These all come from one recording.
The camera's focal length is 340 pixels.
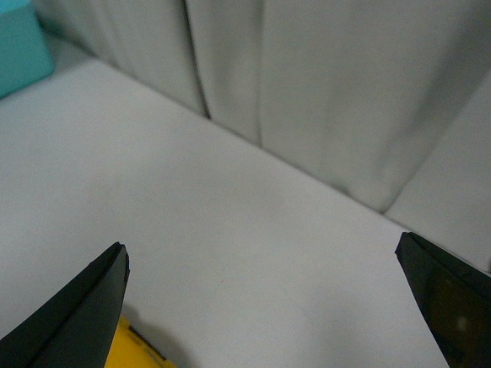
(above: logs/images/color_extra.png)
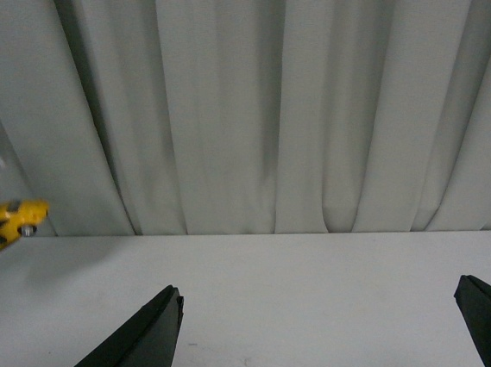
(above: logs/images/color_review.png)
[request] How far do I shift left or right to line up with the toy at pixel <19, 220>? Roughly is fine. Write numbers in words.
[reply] Left twenty-nine centimetres
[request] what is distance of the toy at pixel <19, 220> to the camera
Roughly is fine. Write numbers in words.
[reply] Thirty-seven centimetres
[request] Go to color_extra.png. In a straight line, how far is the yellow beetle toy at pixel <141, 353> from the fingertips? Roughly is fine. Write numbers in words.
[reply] Twenty centimetres
